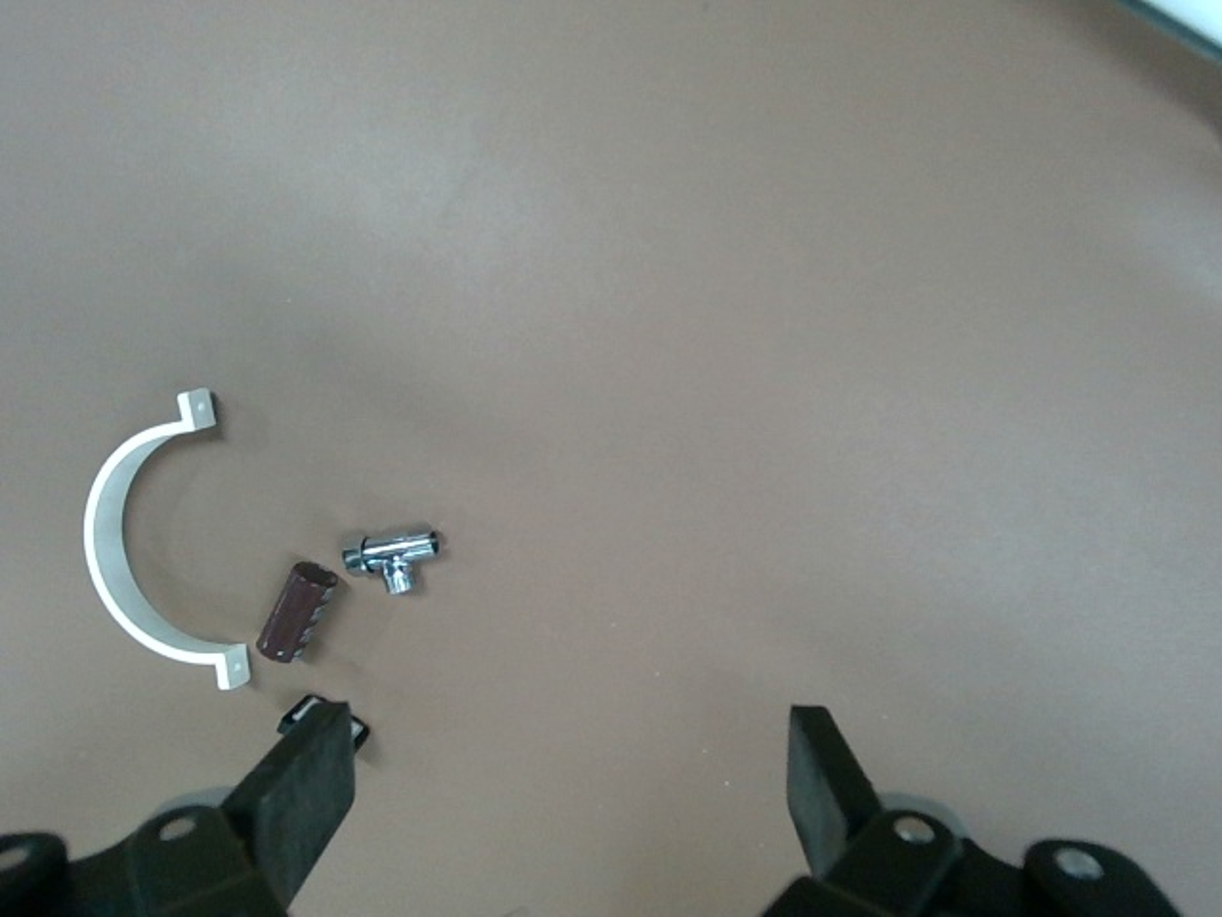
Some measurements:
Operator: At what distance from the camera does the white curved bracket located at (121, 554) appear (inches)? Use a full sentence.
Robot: The white curved bracket located at (121, 554) appears at a camera distance of 19.9 in.
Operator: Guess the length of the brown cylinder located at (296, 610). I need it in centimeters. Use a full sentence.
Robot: The overall length of the brown cylinder located at (296, 610) works out to 6.6 cm.
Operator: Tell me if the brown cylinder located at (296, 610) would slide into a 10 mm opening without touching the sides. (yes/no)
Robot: No
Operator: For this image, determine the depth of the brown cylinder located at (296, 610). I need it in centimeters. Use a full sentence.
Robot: The brown cylinder located at (296, 610) lies at roughly 47.3 cm from the camera.
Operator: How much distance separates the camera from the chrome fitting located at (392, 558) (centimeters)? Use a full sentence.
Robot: Seen from the camera, the chrome fitting located at (392, 558) lies at a depth of 47.0 cm.
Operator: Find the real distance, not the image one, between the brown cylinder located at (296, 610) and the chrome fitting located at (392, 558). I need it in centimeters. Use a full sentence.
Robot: The segment joining the brown cylinder located at (296, 610) and the chrome fitting located at (392, 558) has a length of 7.1 cm.
